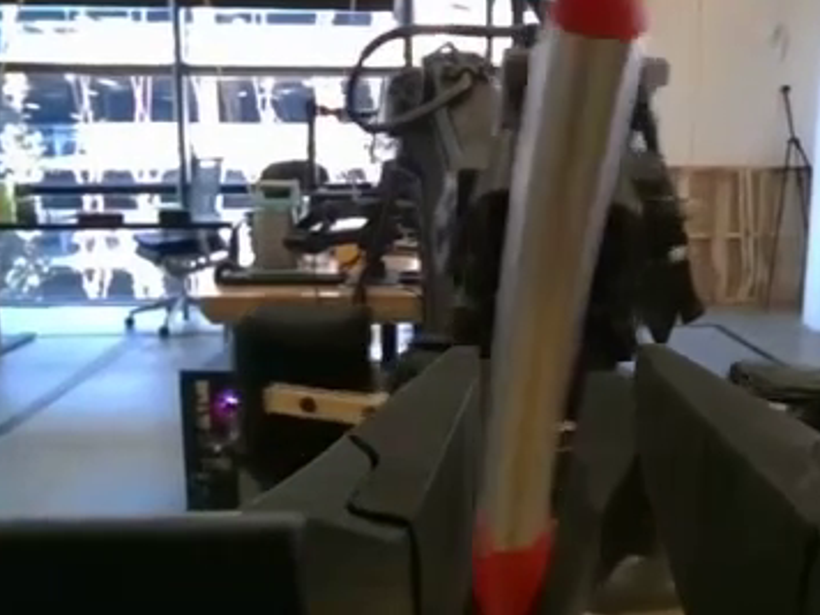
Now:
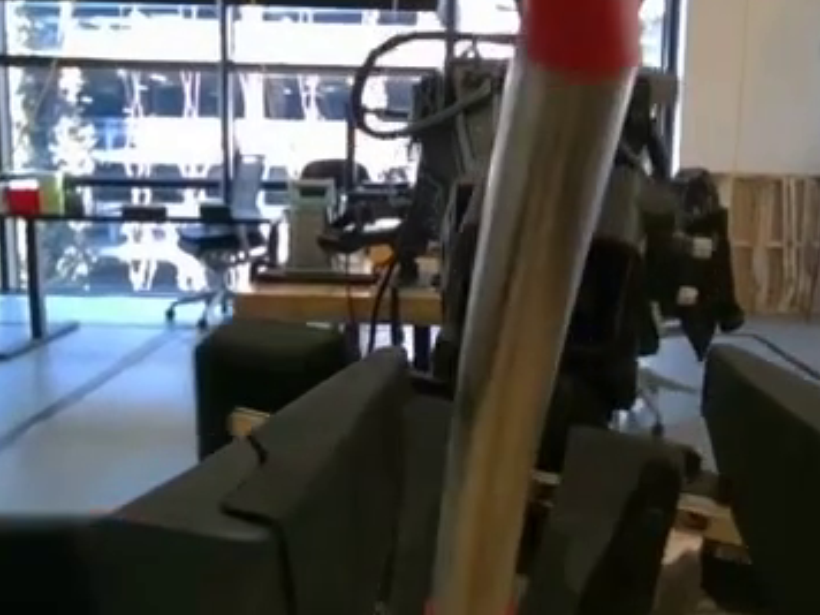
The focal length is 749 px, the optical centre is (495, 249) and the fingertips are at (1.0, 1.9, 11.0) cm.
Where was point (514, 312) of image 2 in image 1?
[548, 264]
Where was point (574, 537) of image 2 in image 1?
[594, 469]
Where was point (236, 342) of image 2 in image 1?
[267, 318]
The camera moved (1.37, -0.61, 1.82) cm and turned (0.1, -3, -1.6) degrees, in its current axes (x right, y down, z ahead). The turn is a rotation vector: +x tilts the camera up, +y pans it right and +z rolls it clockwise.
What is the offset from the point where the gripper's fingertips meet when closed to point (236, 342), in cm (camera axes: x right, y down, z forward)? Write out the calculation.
In image 1: (267, 318)
Lens distortion: small
Without the rotation = (267, 318) rotated by (-0.1, 3, 1.6) degrees = (307, 313)
Disparity in x = 307 - 236 = 71 px
Pixels from centre = 307 - 495 = -188 px
Depth = (focal length × move right - pixels from centre × move ahead) / disparity = (749 × 1.37 - (-188) × 1.82) / 71 = (1026.13 - (-342.16)) / 71 = 1368.29 / 71 = 19.3 cm
Right of the camera = (x - centre x) × depth / focal length = (236 - 495) × 19.3 / 749 = -6.7 cm
Down from the camera = (y - centre y) × depth / focal length = (342 - 249) × 19.3 / 749 = 2.4 cm
From the fingertips = (right, down, depth) - fingertips = (-6.7, 2.4, 19.3) - (1.0, 1.9, 11.0) = (-7.7, 0.5, 8.3) cm
Would closing now pinch that exact spot? no
